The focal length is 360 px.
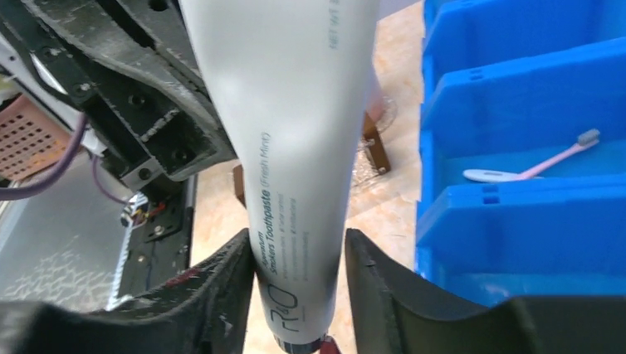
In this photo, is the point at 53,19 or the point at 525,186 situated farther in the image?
the point at 525,186

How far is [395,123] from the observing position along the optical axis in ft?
1.742

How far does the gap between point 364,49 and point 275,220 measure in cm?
5.2

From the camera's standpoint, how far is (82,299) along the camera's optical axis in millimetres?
534

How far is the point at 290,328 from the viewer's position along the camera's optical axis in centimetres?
13.6

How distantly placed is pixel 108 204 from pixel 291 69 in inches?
28.65

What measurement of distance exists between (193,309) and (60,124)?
37.87 inches

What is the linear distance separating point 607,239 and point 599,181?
5.6 cm

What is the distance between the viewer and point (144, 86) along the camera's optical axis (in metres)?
0.159

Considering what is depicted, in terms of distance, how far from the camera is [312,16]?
0.072 meters

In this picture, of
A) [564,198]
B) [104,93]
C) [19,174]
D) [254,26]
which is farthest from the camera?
[19,174]

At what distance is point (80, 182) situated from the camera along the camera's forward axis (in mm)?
790

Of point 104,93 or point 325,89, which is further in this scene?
point 104,93

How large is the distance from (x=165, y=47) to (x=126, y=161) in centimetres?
7.4

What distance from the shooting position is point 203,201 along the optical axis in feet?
1.923

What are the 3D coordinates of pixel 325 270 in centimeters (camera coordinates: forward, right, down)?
(11.8, 0.4, 3.1)

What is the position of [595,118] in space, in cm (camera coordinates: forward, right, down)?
(36.2, 28.6, -6.0)

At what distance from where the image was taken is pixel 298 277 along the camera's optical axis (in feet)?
0.380

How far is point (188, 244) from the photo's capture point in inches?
21.06

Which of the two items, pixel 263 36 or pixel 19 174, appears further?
pixel 19 174

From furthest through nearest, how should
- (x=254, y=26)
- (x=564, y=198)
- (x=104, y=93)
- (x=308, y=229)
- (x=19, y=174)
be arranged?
(x=19, y=174), (x=564, y=198), (x=104, y=93), (x=308, y=229), (x=254, y=26)

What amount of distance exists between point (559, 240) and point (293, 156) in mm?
284

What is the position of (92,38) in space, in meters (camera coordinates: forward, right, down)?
(0.137, -0.084, -0.053)
